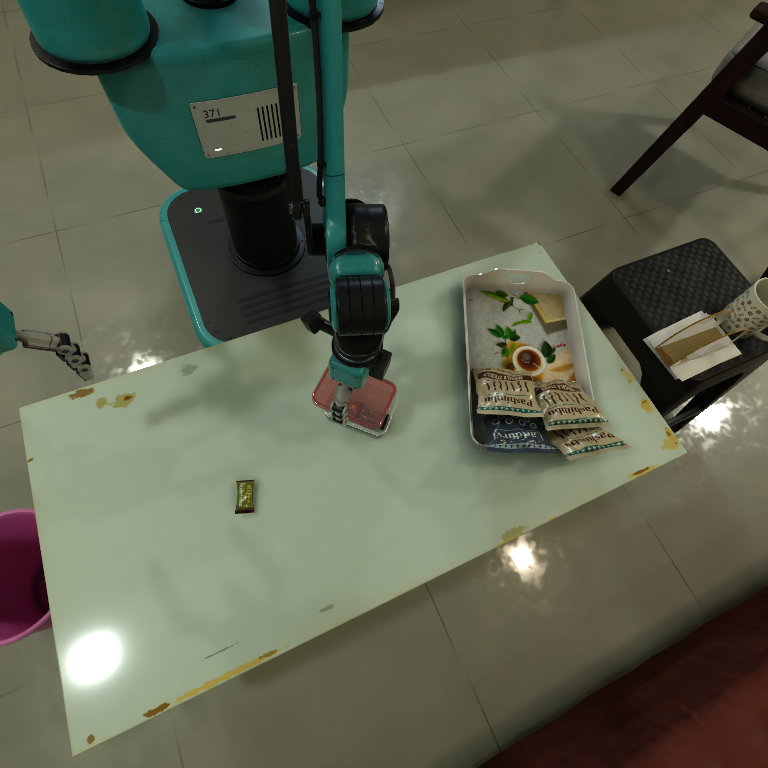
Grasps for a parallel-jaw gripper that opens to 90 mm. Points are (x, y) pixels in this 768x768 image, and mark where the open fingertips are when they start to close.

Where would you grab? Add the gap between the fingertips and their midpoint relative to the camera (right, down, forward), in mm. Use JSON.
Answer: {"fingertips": [[227, 496], [263, 489]], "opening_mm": 57, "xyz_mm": [-229, 181, 770]}

